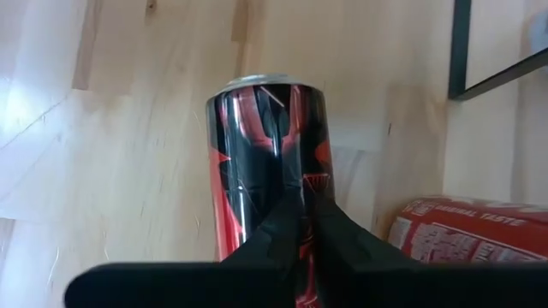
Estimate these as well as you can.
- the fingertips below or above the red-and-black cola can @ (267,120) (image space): below
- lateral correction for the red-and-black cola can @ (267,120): left: 1.4 centimetres
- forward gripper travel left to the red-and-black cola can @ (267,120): 1.6 centimetres
